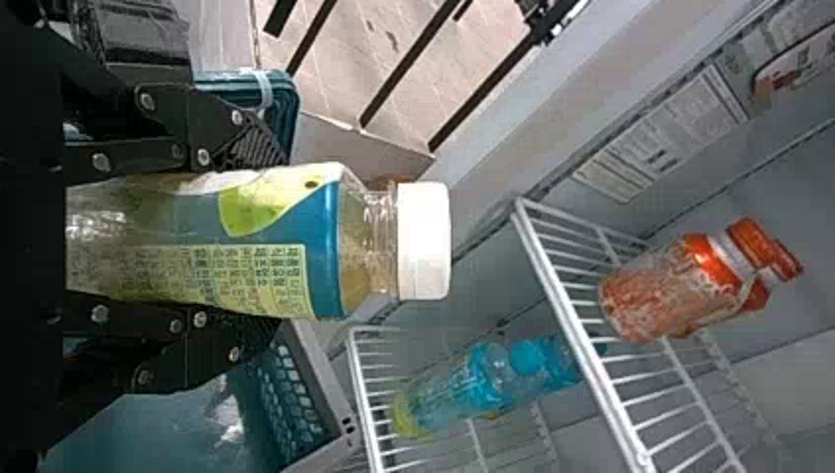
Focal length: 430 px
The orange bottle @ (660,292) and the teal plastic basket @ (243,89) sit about 32.7 centimetres from each other.
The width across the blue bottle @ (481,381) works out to 5.8 centimetres.
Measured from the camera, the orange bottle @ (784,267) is 38.8 centimetres away.
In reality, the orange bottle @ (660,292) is 6.2 centimetres wide.
